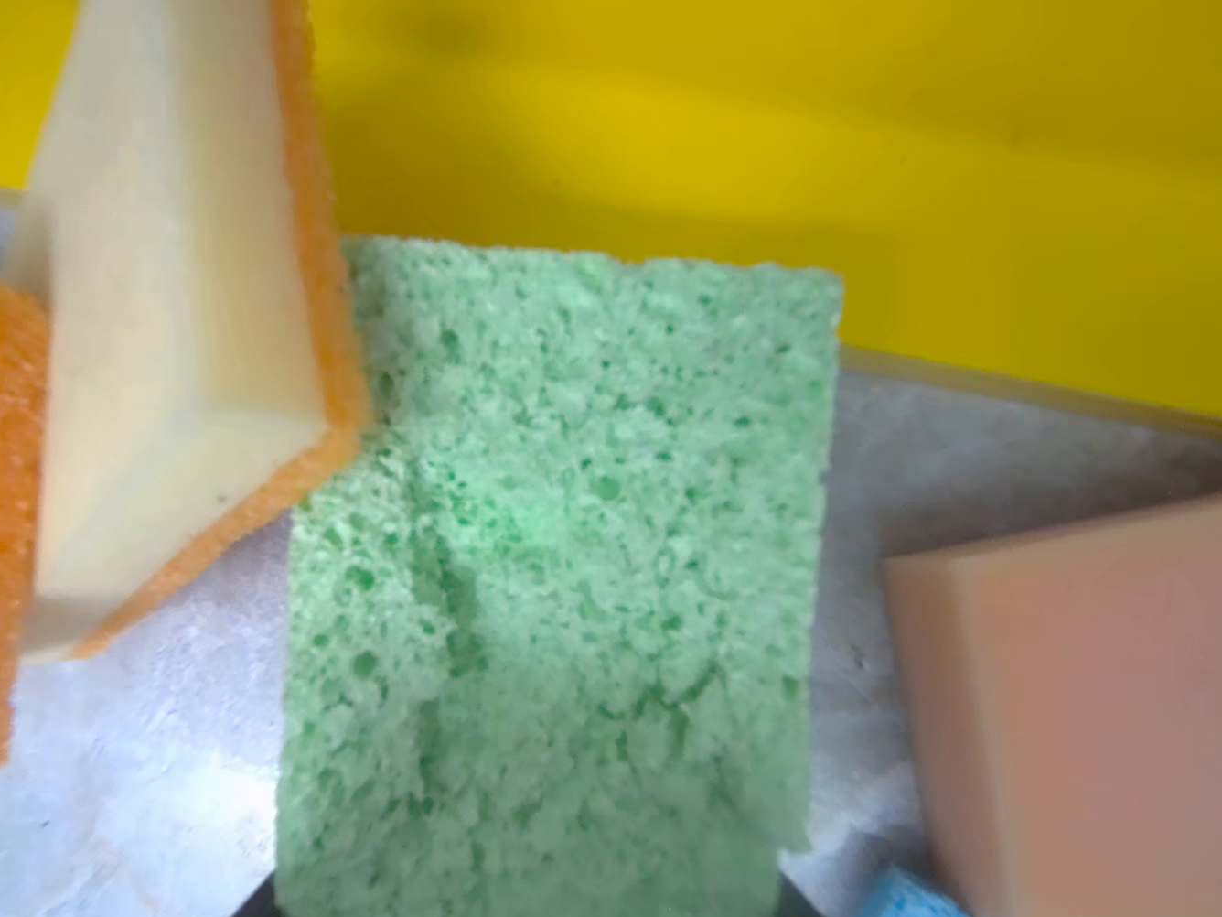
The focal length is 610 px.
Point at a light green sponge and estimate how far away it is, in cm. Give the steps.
Position in the image: (546, 571)
Edges: (287, 663), (806, 699)
Apparent size = sqrt((806 - 287)^2 + (699 - 663)^2) = 520 px
Physical size ≈ 6.9 cm
Depth = focal length * physical size / apparent size = 610 * 6.9 / 520 = 8.1 cm
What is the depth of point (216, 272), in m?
0.068
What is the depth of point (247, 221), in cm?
7.0
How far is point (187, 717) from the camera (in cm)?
15.3
